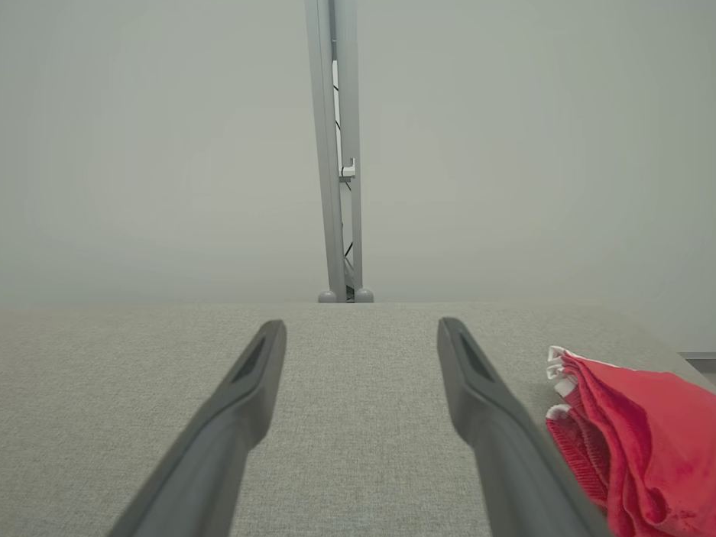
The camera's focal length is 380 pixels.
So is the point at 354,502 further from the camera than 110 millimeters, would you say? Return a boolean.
true
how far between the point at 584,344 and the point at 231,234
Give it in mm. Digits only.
612
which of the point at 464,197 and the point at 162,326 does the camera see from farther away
point at 464,197
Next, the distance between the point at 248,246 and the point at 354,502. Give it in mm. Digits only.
595
